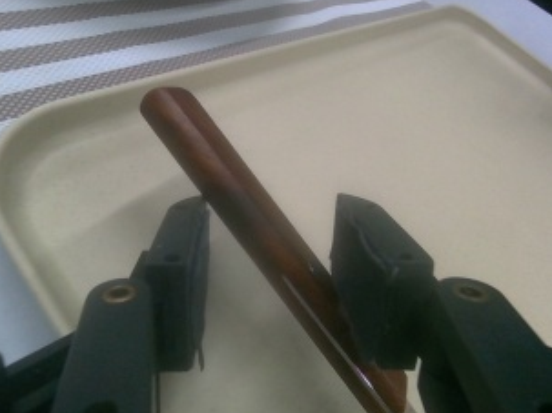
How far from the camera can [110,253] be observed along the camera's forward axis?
11.1 centimetres

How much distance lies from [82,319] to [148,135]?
0.311ft

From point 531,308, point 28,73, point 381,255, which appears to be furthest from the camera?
point 531,308

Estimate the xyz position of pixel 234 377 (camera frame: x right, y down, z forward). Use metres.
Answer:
(-0.012, 0.047, 0.107)

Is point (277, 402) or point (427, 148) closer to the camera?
point (277, 402)

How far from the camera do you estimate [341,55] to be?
0.232 m

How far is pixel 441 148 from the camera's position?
21.9cm

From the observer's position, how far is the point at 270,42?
216 millimetres

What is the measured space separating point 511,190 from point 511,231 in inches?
1.31

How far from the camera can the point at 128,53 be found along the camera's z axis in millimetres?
166

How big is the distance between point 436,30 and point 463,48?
2.5cm

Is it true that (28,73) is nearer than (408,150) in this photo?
Yes

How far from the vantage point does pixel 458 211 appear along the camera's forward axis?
19.2 cm

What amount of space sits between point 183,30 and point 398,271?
0.169 metres

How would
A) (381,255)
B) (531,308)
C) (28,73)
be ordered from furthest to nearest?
(531,308)
(28,73)
(381,255)

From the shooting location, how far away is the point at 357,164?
18.2cm

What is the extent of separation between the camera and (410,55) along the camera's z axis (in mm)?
270

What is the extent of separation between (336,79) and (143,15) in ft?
0.340

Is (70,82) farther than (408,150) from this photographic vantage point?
No

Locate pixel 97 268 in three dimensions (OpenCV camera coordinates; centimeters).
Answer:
(-5.1, 1.8, 10.7)

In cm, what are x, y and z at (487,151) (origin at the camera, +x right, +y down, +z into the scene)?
(11.8, -3.1, 23.6)

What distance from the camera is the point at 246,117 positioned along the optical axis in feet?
0.554

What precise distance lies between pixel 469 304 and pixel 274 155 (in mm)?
107
